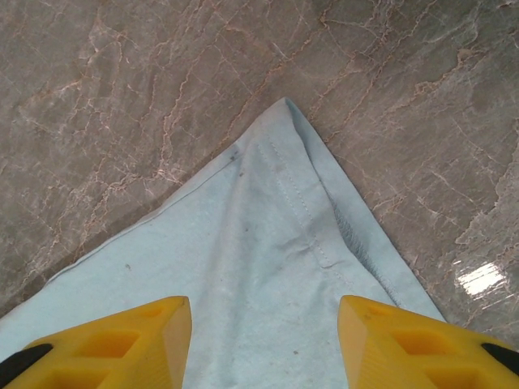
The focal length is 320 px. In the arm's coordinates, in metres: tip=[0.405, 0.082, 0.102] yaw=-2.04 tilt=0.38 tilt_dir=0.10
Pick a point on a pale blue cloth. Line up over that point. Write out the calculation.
Pale blue cloth: at (269, 235)
Where the gripper would land: (295, 235)
Gap right in the picture ≈ -0.014 m
Gap up in the picture ≈ -0.001 m
Picture right, in the arm's axes = (cos(yaw), sin(yaw)) = (cos(-2.04), sin(-2.04)) = (-0.452, -0.892)
Picture up, in the arm's axes = (-sin(yaw), cos(yaw)) = (0.892, -0.452)
Move = gap right × picture right + gap up × picture up = -0.014 × (-0.452, -0.892) + (-0.001) × (0.892, -0.452) = (0.005, 0.013) m
New position = tip + move = (0.405, 0.082) + (0.005, 0.013) = (0.410, 0.095) m
Length of the move = √(0.005² + 0.013²) = 0.014 m
Lined up to begin with (within 0.02 m)? 0.014 < 0.02, so yes
